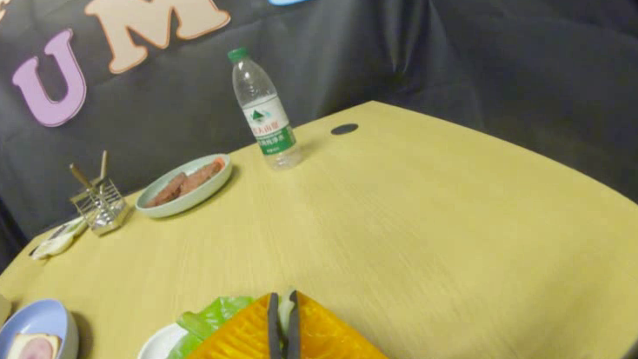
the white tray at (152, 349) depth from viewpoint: 0.164 m.
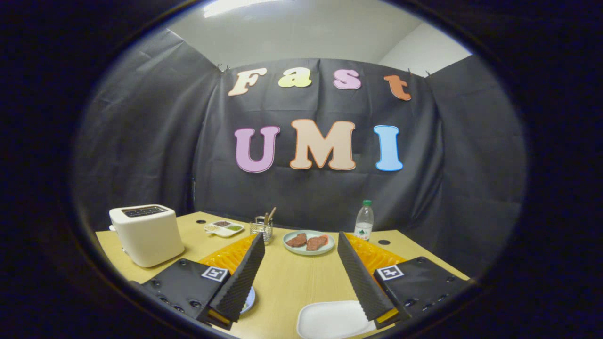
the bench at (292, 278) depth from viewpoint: 0.337 m.
